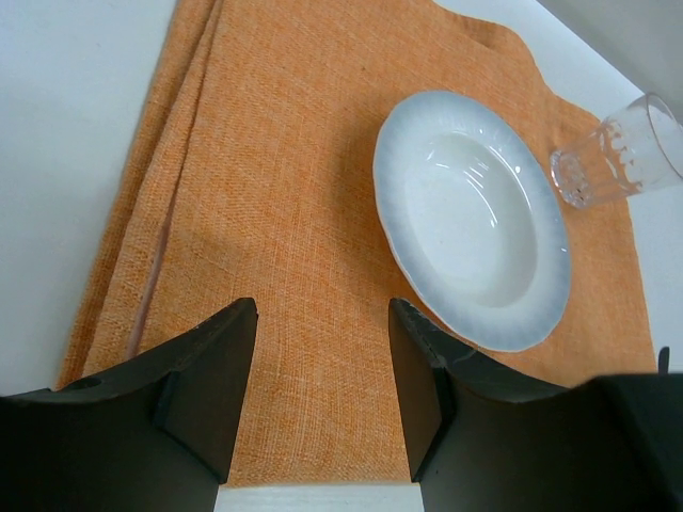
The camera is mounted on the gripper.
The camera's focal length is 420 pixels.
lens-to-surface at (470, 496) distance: 0.07 metres
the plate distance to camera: 0.31 metres
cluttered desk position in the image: cluttered desk not found
